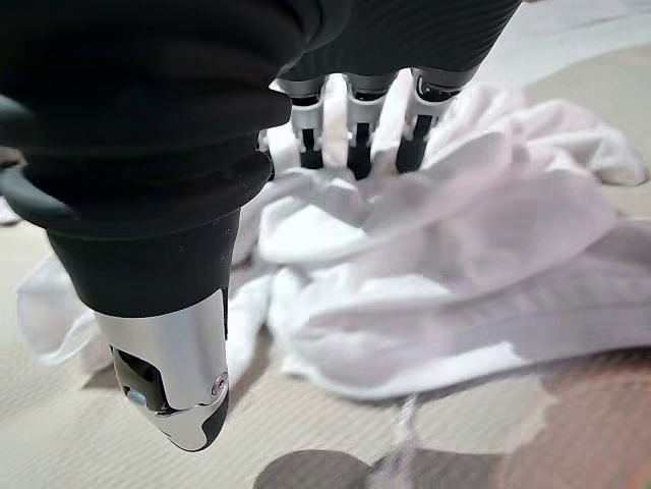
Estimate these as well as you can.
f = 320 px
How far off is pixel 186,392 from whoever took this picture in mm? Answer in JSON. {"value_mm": 73}
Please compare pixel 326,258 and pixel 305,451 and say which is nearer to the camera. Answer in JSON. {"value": "pixel 305,451"}
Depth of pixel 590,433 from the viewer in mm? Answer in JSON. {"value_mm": 85}
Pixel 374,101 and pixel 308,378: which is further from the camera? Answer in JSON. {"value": "pixel 374,101"}
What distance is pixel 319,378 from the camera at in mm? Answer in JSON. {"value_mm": 114}
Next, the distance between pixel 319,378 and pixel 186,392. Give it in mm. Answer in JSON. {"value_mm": 53}
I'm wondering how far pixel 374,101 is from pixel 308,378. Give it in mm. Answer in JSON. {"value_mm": 127}
